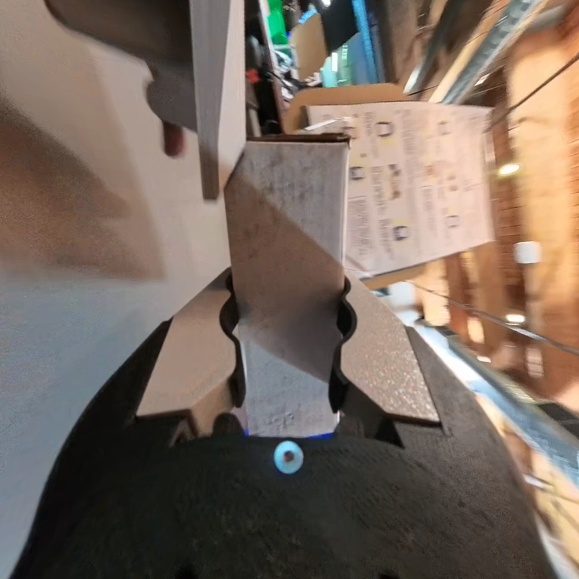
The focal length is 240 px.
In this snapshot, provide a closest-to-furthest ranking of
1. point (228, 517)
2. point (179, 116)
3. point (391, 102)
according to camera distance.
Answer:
point (228, 517) → point (179, 116) → point (391, 102)

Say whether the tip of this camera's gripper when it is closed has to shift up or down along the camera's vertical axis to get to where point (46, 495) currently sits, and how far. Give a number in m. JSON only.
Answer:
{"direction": "down", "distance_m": 0.055}

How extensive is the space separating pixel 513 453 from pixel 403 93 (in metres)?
6.03

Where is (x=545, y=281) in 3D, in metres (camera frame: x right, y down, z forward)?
(2.969, -0.092, 2.812)

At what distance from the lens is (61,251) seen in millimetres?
144

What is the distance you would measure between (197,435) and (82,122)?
0.744 feet

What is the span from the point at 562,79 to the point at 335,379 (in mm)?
4279

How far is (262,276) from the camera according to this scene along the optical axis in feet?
0.36

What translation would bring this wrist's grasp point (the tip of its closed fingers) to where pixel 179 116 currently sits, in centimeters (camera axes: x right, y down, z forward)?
(-7.7, -10.6, 1.6)

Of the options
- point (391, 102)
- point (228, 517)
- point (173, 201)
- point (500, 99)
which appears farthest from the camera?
point (500, 99)

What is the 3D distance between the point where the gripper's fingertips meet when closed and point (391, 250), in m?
0.34

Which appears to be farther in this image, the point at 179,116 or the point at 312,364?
the point at 179,116

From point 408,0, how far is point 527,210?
5.36 metres

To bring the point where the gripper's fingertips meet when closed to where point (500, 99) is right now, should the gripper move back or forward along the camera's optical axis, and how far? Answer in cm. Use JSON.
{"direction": "forward", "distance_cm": 319.9}

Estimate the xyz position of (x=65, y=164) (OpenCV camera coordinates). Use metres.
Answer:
(-0.144, -0.080, 0.156)

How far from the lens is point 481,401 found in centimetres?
414.7

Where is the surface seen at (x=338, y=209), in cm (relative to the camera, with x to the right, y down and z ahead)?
(2.0, -3.3, 10.0)

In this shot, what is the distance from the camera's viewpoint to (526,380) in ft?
12.76

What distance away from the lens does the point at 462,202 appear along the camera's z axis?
50.3 cm

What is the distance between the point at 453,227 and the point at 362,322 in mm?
521

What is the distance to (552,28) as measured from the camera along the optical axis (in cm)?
245.2

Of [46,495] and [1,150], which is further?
[1,150]

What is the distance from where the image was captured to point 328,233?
10.3cm

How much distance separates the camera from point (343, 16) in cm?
152.4

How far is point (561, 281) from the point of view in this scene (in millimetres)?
2775

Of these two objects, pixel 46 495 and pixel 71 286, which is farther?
pixel 71 286

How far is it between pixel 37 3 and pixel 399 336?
0.29 metres
